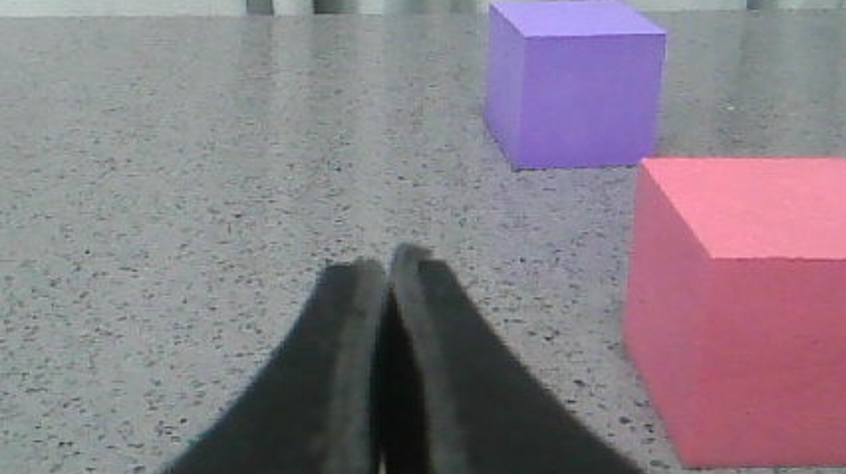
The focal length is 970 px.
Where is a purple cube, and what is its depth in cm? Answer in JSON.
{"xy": [572, 64], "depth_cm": 39.9}
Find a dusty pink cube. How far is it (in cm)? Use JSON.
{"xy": [793, 298], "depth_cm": 22.7}
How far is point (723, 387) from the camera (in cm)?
23.5
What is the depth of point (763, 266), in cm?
22.4
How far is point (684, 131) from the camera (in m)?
0.460
